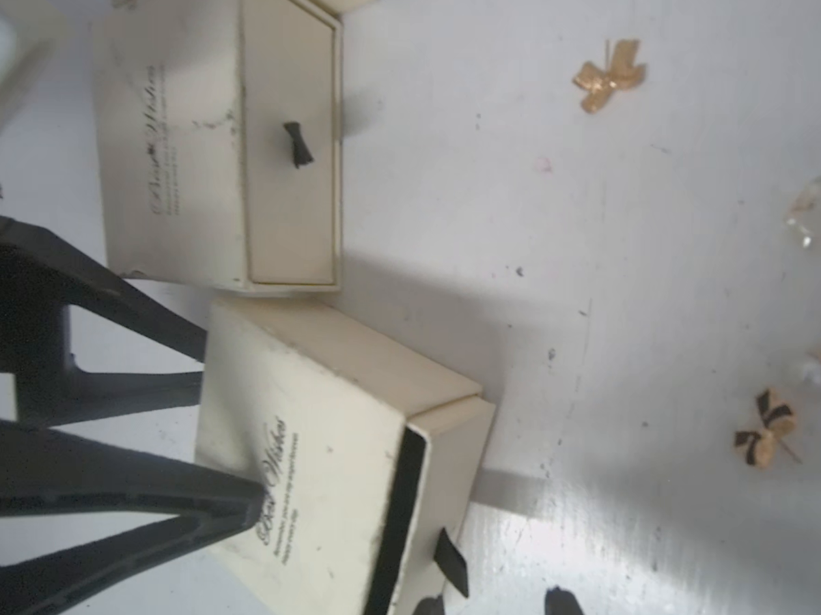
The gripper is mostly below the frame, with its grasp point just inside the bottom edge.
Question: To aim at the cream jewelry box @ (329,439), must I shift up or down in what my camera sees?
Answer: Up

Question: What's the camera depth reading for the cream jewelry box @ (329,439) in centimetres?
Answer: 11.7 cm

